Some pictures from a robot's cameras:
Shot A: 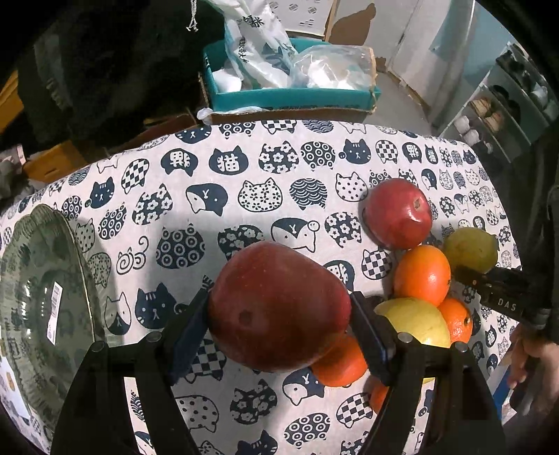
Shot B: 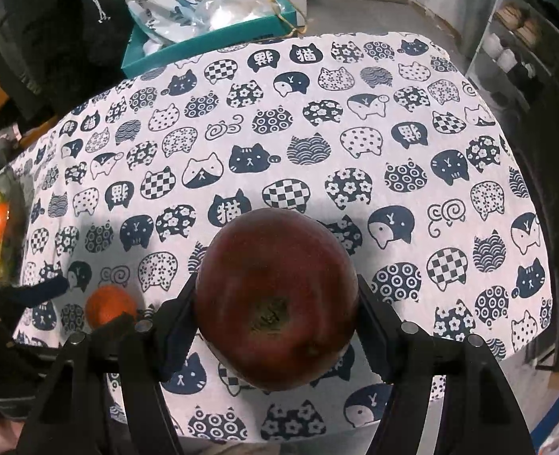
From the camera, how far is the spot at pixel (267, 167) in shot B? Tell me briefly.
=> About 8.5 in.
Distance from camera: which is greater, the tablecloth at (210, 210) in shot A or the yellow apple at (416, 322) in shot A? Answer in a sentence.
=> That's the tablecloth.
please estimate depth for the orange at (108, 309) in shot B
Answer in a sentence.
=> The camera is 5.8 in from the orange at (108, 309) in shot B.
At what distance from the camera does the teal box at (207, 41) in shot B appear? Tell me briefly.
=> Roughly 13.0 in.
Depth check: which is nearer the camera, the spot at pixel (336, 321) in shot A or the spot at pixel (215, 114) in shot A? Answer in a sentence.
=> The spot at pixel (336, 321) in shot A is nearer the lens.
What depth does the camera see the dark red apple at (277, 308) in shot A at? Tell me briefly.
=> 3.2 in, roughly.
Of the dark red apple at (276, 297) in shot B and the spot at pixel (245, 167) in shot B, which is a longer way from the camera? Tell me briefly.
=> The spot at pixel (245, 167) in shot B, I'd say.
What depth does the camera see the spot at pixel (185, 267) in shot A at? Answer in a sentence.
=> It's about 5.9 in away.
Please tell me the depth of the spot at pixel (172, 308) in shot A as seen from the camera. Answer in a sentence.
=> The camera is 5.5 in from the spot at pixel (172, 308) in shot A.
